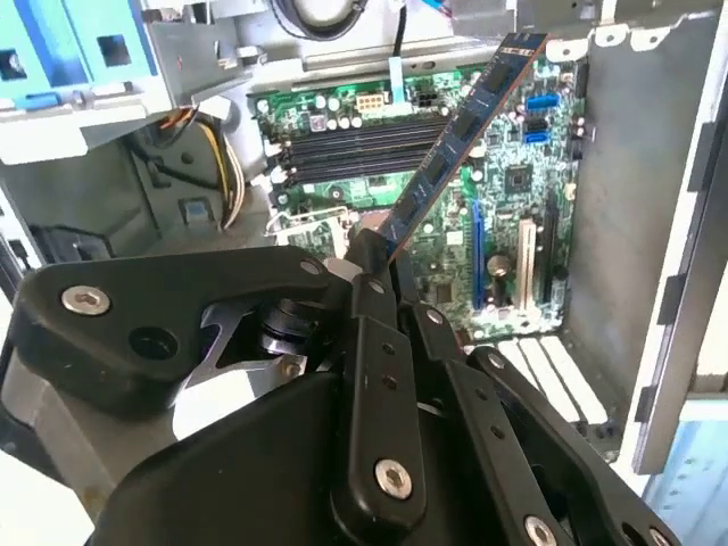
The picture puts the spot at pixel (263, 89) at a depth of 33.2 centimeters.
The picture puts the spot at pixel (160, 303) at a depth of 7.6 centimeters.
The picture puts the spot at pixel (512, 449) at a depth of 7.8 centimeters.
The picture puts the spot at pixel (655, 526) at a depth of 7.9 centimeters.
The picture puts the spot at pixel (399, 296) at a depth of 13.1 centimeters.
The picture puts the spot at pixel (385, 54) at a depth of 32.8 centimeters.
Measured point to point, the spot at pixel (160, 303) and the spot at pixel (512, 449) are 6.6 centimeters apart.
